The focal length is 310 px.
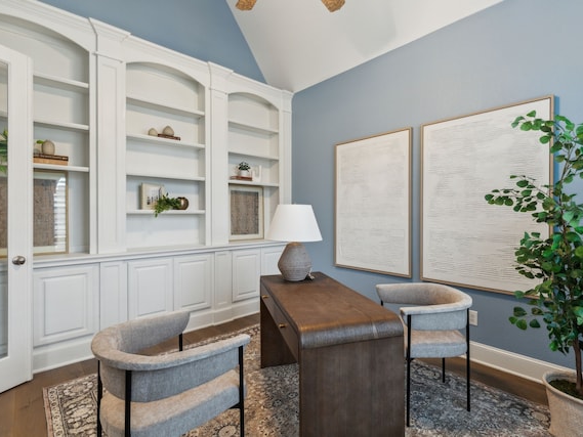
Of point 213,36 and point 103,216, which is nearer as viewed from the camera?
point 103,216

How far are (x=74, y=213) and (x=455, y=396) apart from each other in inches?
134

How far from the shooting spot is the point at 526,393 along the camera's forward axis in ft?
6.64

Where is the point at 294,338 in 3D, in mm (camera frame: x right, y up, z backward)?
(17, -565, -1462)

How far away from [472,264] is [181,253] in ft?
8.79

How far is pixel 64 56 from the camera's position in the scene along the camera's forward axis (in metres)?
2.84

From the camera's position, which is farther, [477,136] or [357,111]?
[357,111]

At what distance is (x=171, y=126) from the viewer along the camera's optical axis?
3.48 m

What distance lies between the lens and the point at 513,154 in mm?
2245

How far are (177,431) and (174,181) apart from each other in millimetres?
2702

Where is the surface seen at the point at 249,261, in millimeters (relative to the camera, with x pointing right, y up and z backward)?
(-490, -509, -3699)

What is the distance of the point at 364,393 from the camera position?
140 cm

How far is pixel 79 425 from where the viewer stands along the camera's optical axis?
1802mm

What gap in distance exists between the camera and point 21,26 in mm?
2642

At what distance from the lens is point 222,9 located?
3.86 meters

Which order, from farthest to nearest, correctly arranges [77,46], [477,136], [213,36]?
[213,36] > [77,46] > [477,136]

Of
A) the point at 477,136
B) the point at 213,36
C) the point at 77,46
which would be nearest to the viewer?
the point at 477,136

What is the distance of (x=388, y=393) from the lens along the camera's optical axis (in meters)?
1.42

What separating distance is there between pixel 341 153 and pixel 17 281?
10.0ft

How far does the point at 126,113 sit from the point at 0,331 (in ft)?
6.91

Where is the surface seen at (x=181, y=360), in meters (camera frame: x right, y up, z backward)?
(-0.42, -0.55, -1.22)

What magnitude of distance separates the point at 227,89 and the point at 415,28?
2047mm

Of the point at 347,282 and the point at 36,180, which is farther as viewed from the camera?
the point at 347,282
